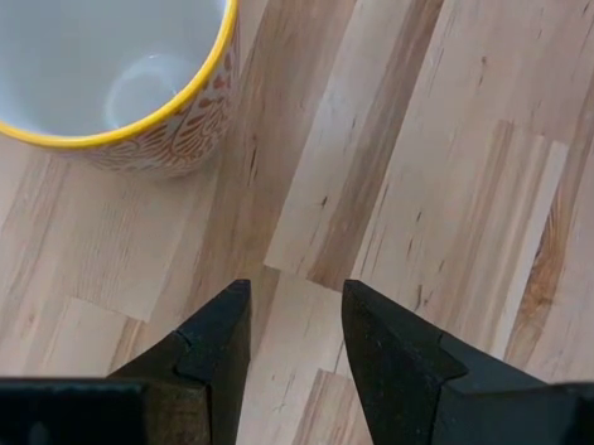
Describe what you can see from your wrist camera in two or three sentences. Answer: A light wooden surface made of joined strips fills most of the view. In the upper left is part of a round container with a yellow rim, a pale, empty-looking interior and a reddish-brown pattern on the outside. Two black gripper fingers reach in from the bottom edge.
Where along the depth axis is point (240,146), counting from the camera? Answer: 21.0 cm
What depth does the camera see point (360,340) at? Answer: 9.3 cm
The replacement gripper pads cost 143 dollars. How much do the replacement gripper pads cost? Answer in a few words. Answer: 143 dollars
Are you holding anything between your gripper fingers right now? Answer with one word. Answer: No
